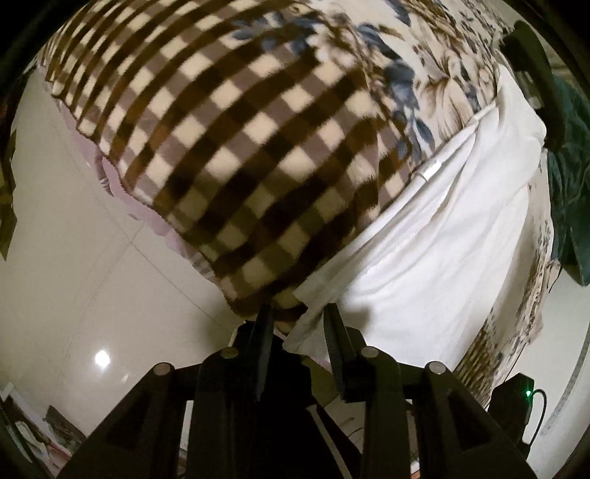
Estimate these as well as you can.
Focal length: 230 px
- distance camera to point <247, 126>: 10.5 centimetres
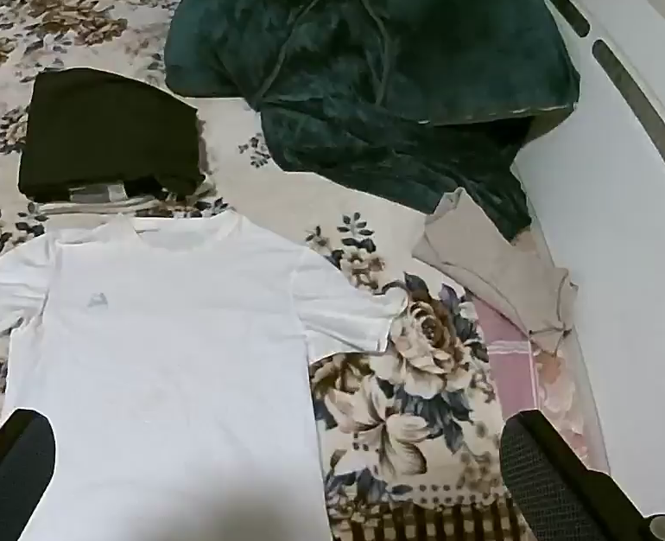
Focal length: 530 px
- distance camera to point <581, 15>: 88.9 centimetres
